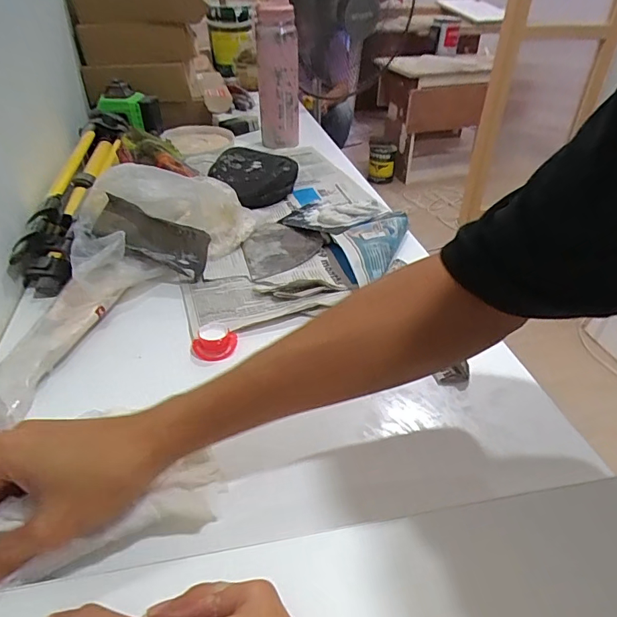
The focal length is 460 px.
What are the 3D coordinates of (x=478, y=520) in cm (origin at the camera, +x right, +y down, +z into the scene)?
(11.0, 13.7, 29.9)

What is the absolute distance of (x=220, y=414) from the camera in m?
0.288

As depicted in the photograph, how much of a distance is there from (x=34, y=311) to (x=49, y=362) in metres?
0.121

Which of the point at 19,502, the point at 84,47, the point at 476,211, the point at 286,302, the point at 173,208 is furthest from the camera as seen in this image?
the point at 476,211

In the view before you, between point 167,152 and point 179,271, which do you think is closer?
point 179,271

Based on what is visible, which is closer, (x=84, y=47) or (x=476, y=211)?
(x=84, y=47)

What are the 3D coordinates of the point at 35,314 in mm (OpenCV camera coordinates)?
(-300, 6, 511)

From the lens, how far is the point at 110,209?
551 mm

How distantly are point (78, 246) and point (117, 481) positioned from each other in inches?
13.31

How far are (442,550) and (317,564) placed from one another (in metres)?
0.078

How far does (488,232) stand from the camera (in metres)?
0.303

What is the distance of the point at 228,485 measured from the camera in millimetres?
340

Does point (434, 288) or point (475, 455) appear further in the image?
point (475, 455)

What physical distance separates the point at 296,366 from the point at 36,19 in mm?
750

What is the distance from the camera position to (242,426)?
0.297 metres

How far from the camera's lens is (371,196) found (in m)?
0.725

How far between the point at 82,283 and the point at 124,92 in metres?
0.547

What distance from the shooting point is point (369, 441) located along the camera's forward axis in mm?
375

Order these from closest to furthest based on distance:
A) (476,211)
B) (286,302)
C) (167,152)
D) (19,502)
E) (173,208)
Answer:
1. (19,502)
2. (286,302)
3. (173,208)
4. (167,152)
5. (476,211)

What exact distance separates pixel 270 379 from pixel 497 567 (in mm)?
178

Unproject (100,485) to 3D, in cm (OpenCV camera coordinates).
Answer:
(-11.7, 10.0, 26.0)

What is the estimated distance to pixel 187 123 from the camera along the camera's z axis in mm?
984

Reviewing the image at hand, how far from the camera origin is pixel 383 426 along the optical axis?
387mm
